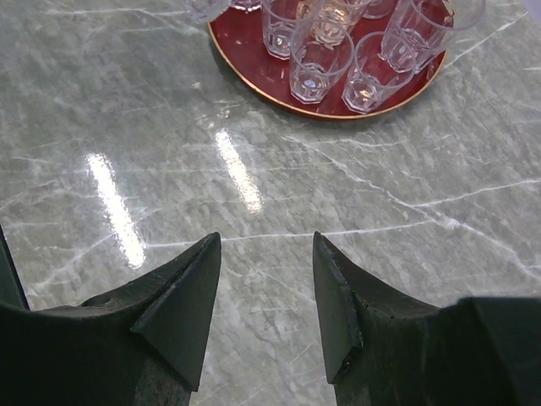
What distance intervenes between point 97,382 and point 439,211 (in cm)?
38.9

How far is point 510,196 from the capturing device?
0.392 m

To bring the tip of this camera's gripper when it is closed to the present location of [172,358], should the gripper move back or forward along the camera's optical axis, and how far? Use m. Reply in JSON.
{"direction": "back", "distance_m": 0.064}

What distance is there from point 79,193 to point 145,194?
0.222 ft

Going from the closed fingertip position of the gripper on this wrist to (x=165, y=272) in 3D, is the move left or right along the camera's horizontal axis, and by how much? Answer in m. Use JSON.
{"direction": "left", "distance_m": 0.028}

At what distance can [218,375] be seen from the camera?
0.318m

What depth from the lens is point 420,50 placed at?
37.6 cm

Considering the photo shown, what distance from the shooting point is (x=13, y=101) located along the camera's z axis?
1.174 feet

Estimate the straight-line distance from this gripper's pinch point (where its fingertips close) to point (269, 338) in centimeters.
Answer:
21.6

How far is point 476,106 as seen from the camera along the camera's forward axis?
41.6cm

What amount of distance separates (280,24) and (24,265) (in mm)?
381

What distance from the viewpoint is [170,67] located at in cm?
38.5

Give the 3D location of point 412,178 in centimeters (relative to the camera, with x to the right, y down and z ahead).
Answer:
(15.8, -2.6, 38.4)

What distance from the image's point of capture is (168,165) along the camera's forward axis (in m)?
0.359

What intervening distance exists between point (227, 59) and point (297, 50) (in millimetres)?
83

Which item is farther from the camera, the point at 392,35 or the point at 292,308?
the point at 392,35

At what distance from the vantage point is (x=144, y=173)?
35.4 centimetres

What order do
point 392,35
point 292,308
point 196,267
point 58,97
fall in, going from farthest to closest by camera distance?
point 392,35, point 58,97, point 292,308, point 196,267

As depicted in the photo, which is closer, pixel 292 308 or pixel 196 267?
pixel 196 267

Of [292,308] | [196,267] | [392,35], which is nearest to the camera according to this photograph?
[196,267]

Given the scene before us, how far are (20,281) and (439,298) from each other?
1.397 feet

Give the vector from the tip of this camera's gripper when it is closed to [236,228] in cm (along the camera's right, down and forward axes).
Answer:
(-3.7, 1.1, 20.1)

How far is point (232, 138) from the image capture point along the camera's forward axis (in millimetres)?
373

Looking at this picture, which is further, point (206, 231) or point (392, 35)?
point (392, 35)

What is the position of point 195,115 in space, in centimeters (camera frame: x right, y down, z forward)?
(-9.2, -9.7, 37.5)

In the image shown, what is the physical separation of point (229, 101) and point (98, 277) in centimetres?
23.3

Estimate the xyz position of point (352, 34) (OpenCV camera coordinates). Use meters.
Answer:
(0.095, -0.211, 0.418)
